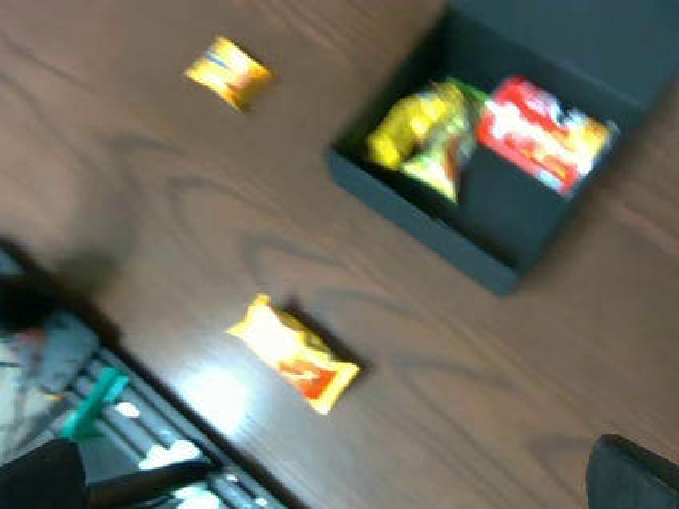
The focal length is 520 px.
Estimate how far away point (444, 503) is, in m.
0.45
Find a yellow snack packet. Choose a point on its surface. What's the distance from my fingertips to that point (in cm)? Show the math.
Where the fingertips would meet: at (327, 476), depth ≈ 9.5 cm
Yellow snack packet: at (289, 346), depth ≈ 46.5 cm
Ahead = object depth − fingertip depth = 46.5 − 9.5 = 37.0 cm
Right of the fingertips ≈ -3.5 cm
Down from the fingertips ≈ 1.9 cm
Straight-line distance = √(ahead² + right² + down²) = √(37.0² + (-3.5)² + 1.9²) = 37.2 cm
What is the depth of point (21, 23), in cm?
64.9
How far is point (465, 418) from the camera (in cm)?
46.5
